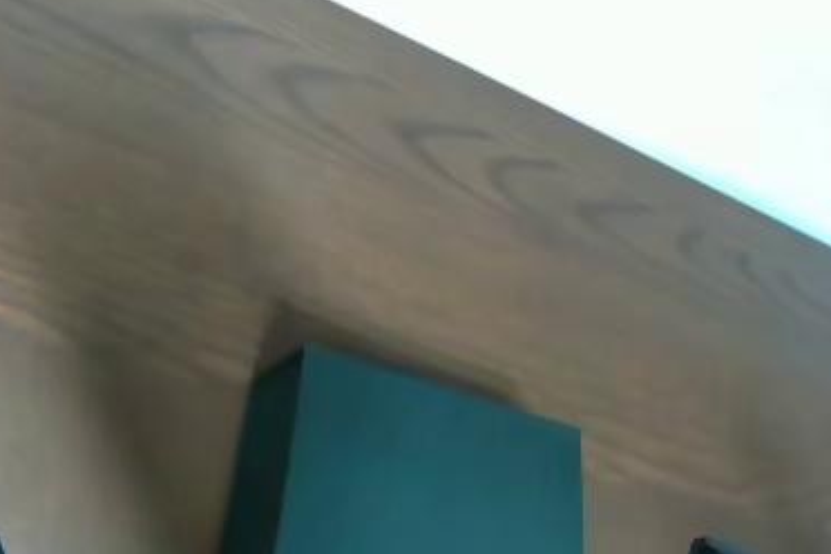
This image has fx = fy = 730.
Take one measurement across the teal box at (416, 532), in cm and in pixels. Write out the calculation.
True size ≈ 21.7 cm
Edge pixels: (224, 532), (581, 532)
Size in the image = 581 - 224 = 357 px
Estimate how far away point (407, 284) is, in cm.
55.4
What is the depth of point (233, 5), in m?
0.56
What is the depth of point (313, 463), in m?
0.38
